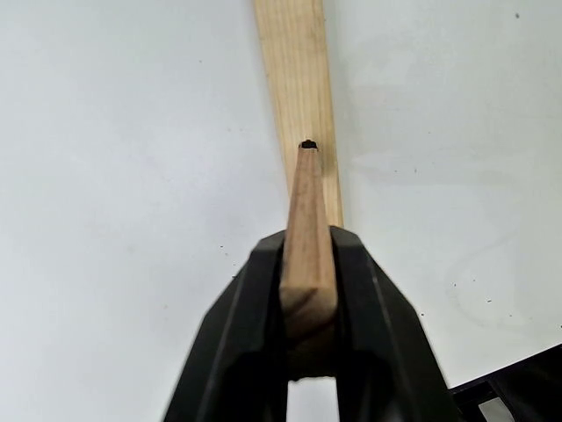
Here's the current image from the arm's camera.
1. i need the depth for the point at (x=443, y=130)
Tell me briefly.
The point at (x=443, y=130) sits about 7.2 inches away.
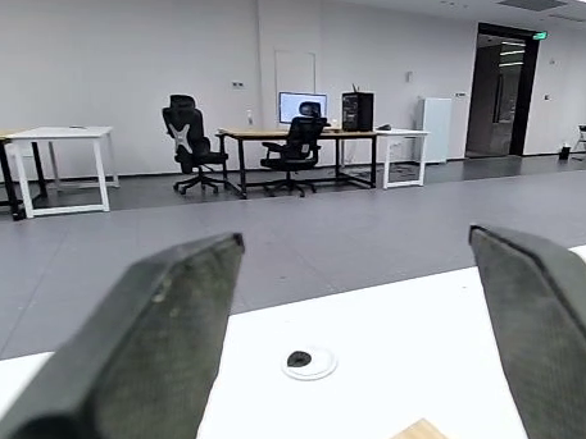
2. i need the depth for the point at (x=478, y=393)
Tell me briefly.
The point at (x=478, y=393) sits about 14.3 inches away.
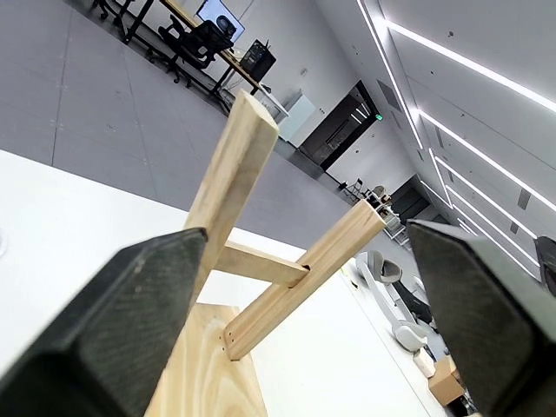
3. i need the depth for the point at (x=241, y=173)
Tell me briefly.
The point at (x=241, y=173) sits about 5.1 inches away.
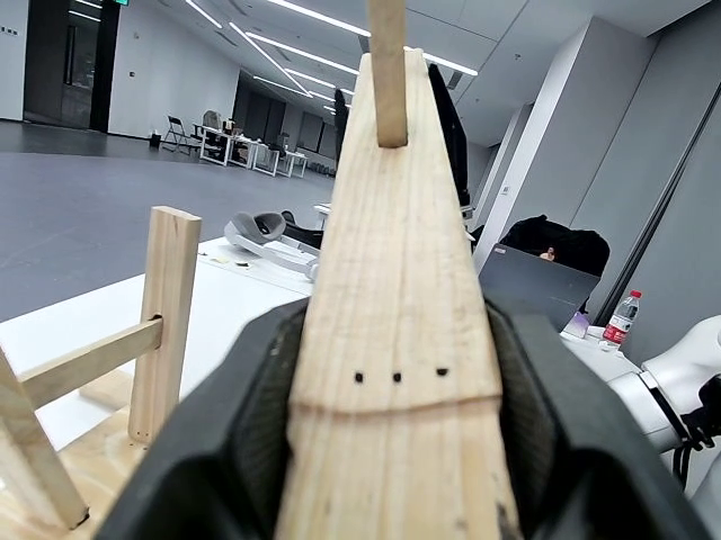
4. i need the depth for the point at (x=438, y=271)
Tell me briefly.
The point at (x=438, y=271) sits about 3.3 inches away.
